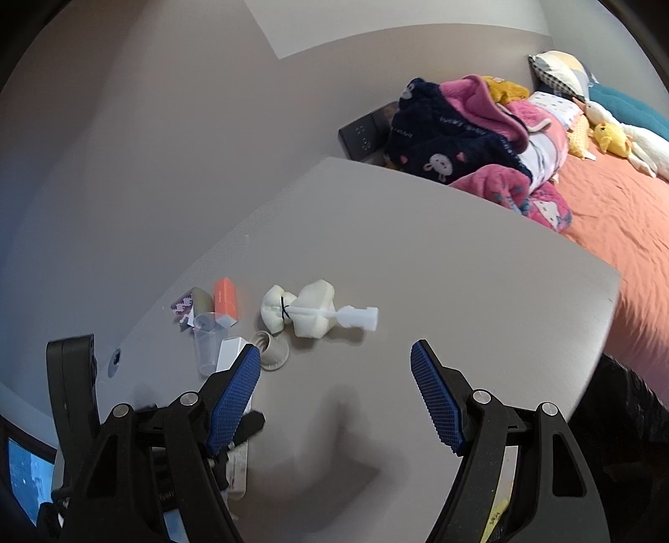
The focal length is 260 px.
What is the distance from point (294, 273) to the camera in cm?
28.4

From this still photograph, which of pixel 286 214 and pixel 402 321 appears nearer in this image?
pixel 402 321

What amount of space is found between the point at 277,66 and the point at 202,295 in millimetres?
381

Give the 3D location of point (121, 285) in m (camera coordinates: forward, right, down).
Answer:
(0.337, -0.375, 0.008)

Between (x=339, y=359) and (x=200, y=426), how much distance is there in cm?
14.4

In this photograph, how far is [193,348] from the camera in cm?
27.6

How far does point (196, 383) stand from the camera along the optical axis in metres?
0.240

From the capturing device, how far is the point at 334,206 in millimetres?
334

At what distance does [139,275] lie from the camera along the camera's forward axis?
1.157ft

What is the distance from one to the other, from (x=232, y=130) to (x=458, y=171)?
0.370 metres

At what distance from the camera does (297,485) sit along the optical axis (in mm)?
145

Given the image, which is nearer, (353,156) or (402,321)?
(402,321)

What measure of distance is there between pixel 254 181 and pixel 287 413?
36.7cm

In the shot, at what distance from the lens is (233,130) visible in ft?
1.100

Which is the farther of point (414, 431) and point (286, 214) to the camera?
point (286, 214)

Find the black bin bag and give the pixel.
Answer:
(627,439)

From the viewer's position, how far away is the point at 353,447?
0.499ft

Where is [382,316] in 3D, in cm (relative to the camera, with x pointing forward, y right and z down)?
(21.0, 3.9, 2.9)
